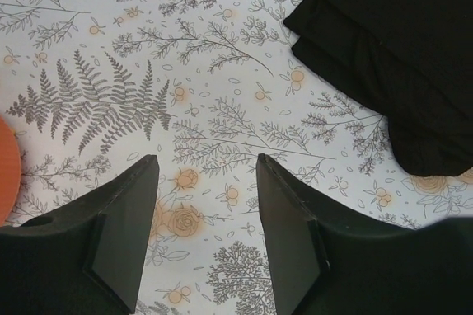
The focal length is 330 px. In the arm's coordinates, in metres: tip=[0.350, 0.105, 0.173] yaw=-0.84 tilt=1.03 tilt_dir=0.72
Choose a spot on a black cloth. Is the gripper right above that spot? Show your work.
Black cloth: pixel (384, 24)
Where the gripper would land: (205, 167)
Gap right in the picture ≈ 0.170 m
Gap up in the picture ≈ 0.135 m
Picture right, in the arm's axes = (cos(yaw), sin(yaw)) = (cos(-0.84), sin(-0.84)) = (0.667, -0.745)
Picture up, in the arm's axes = (-sin(yaw), cos(yaw)) = (0.745, 0.667)
Move = gap right × picture right + gap up × picture up = 0.170 × (0.667, -0.745) + 0.135 × (0.745, 0.667) = (0.214, -0.037) m
Goal = tip + move = (0.350, 0.105) + (0.214, -0.037) = (0.564, 0.068) m
Length of the move = √(0.214² + (-0.037)²) = 0.217 m
Lined up (within 0.02 m)? 0.217 ≥ 0.02, so no
